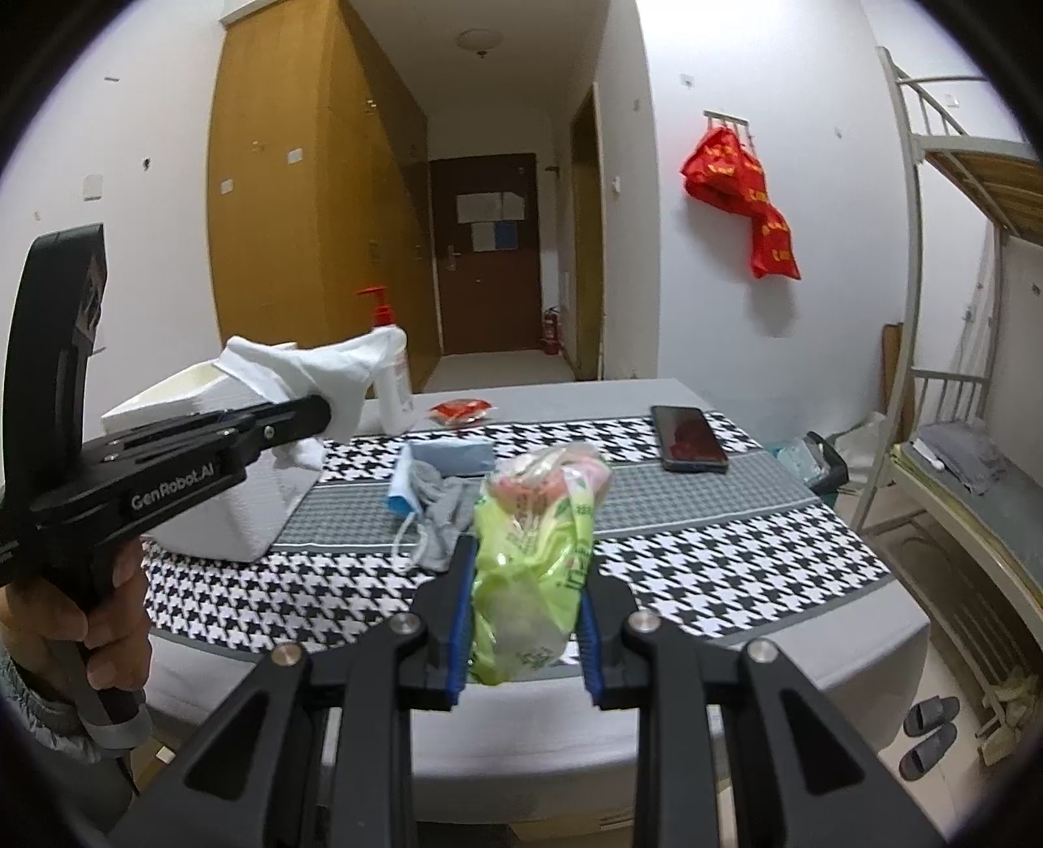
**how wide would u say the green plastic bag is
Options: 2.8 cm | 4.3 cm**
2.8 cm

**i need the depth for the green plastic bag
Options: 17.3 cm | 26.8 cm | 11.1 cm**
11.1 cm

